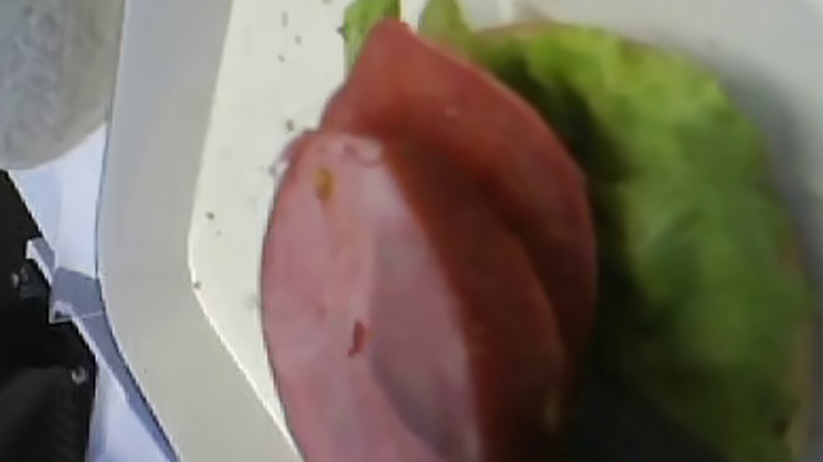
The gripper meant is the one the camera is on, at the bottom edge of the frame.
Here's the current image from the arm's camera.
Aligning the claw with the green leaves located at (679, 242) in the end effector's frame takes 42 millimeters right and 21 millimeters up.
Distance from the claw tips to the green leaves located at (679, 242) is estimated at 49 millimeters.
